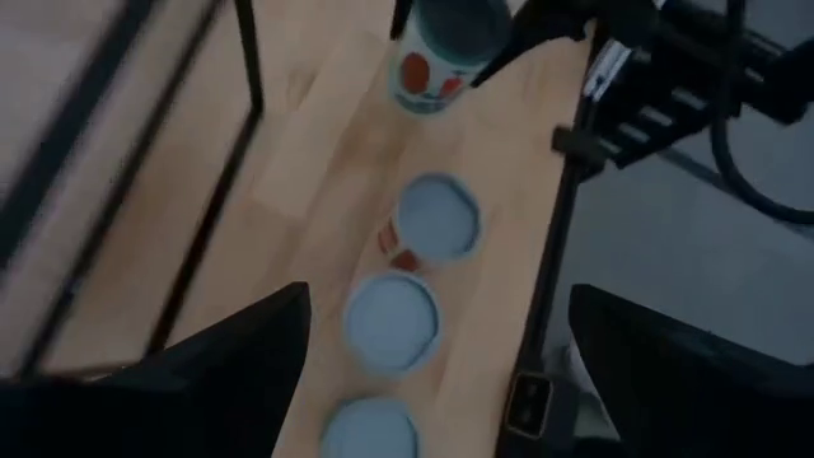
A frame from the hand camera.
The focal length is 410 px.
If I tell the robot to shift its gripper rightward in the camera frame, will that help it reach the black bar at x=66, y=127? no
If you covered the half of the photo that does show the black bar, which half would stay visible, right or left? right
